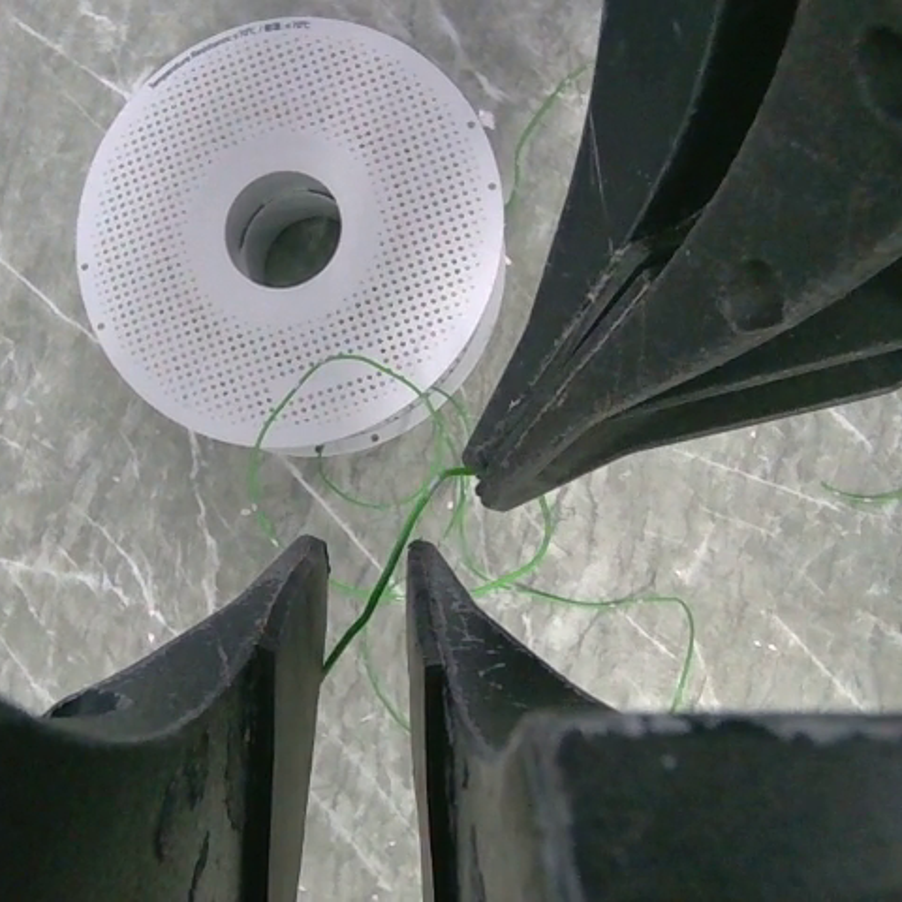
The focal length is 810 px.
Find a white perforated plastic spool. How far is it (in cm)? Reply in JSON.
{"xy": [303, 98], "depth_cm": 36.9}
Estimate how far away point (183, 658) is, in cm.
9.0
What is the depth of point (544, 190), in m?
0.419
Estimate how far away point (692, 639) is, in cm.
39.6
